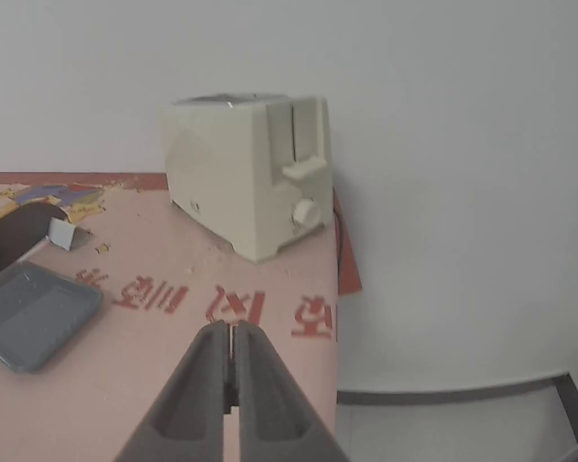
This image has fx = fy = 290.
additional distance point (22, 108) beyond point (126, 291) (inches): 10.1
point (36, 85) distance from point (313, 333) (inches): 31.4
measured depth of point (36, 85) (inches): 19.0
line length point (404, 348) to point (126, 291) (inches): 27.6
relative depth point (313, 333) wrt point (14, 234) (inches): -1.4
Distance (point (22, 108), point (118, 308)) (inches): 28.0
